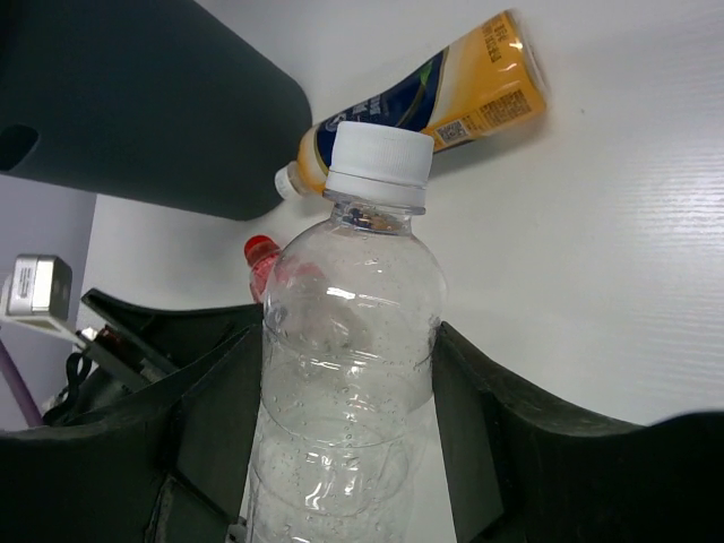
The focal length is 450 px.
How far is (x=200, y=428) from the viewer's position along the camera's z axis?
86 millimetres

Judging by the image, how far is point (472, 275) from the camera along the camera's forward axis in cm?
31.0

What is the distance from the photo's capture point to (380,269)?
0.125 metres

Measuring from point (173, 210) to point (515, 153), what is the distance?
0.410 metres

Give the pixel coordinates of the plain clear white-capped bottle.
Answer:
(351, 327)

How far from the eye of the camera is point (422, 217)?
338mm

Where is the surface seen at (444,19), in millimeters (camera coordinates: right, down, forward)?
(63, -202, 351)

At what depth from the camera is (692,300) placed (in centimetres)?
23.6

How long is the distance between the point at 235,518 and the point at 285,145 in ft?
1.099

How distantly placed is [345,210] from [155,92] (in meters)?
0.231

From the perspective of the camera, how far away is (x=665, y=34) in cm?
26.0

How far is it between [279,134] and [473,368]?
333 millimetres

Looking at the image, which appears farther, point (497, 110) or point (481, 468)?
point (497, 110)

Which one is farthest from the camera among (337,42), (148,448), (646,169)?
(337,42)

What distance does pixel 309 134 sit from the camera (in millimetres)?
333

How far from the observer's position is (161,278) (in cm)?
53.8

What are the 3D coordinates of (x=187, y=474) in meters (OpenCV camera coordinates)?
(-0.032, 0.036, 0.080)

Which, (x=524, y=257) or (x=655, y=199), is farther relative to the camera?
(x=524, y=257)
